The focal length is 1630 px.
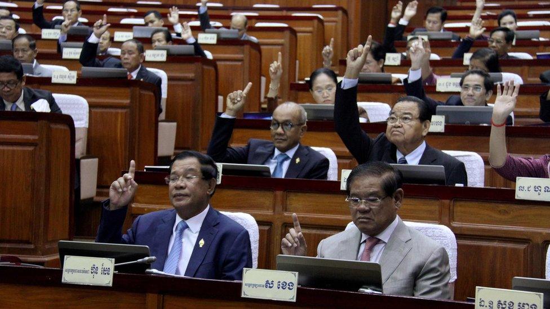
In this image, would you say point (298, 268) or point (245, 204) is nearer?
point (298, 268)

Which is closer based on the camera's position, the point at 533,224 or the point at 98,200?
the point at 533,224

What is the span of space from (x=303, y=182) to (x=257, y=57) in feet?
20.4

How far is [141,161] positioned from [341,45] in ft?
25.2

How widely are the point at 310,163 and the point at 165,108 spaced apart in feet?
12.6

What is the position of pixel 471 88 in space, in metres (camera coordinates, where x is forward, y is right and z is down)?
(8.59, 1.04, -0.35)

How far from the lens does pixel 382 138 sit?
22.9 ft

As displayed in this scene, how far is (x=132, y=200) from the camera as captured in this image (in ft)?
22.4

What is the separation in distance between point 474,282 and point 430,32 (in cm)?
918

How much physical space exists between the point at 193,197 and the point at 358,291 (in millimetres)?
1624

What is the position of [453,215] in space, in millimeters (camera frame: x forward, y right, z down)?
(6051, 662, 228)

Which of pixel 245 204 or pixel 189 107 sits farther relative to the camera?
pixel 189 107

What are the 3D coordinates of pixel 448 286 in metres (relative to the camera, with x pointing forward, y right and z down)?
(4.54, 0.48, 0.37)

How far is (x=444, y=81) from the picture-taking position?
10.2 meters

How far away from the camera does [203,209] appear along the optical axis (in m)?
5.44

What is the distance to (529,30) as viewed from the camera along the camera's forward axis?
1559 centimetres

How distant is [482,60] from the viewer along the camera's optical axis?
10.3 meters

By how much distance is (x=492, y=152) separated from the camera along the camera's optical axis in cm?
593

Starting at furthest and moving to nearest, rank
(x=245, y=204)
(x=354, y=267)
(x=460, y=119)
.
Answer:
(x=460, y=119) > (x=245, y=204) > (x=354, y=267)

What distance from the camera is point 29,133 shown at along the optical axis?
7.43 m

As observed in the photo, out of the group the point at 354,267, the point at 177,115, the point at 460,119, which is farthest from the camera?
the point at 177,115

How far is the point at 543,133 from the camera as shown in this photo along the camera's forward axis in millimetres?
7895

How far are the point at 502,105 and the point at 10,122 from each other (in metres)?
2.55
